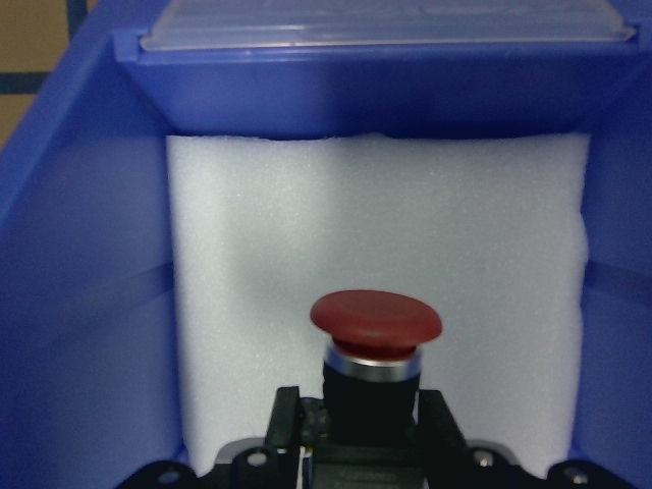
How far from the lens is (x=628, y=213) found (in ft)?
0.596

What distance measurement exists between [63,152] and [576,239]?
20.0cm

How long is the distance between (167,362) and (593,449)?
0.189 m

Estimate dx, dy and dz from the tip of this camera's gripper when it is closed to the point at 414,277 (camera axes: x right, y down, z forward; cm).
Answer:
(2.5, -4.4, 4.7)

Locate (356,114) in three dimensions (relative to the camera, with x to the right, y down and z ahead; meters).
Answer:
(0.010, -0.052, 0.188)

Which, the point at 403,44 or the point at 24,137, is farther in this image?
the point at 403,44

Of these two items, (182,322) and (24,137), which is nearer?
(24,137)

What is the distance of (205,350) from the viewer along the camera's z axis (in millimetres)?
215

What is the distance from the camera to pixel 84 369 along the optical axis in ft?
0.519

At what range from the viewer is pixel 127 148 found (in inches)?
6.81

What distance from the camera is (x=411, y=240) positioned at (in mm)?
205

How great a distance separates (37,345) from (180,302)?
78 millimetres

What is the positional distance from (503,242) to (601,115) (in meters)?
0.064

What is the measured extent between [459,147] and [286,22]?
8.7 cm

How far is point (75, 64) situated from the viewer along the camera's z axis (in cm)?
15.1

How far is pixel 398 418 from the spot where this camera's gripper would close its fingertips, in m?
0.026

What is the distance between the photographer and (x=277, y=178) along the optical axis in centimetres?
20.3

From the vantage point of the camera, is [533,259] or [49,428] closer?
[49,428]

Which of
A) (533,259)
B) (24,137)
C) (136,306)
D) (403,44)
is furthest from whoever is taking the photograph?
(533,259)

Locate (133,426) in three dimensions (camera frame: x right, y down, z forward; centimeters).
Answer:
(-7.8, 7.3, 18.8)

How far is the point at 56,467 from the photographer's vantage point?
147mm

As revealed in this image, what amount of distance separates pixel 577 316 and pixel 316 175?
0.431ft

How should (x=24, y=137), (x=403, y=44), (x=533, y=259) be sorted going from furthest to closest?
(x=533, y=259) > (x=403, y=44) > (x=24, y=137)

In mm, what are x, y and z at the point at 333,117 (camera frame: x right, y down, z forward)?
(1, -51, 191)

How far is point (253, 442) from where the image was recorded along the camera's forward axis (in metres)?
0.120

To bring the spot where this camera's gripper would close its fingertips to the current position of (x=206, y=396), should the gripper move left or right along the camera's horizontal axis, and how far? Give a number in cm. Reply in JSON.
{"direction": "left", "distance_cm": 6.9}

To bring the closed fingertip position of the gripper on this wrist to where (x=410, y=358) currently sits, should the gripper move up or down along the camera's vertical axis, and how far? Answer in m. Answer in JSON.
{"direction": "up", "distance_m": 0.024}
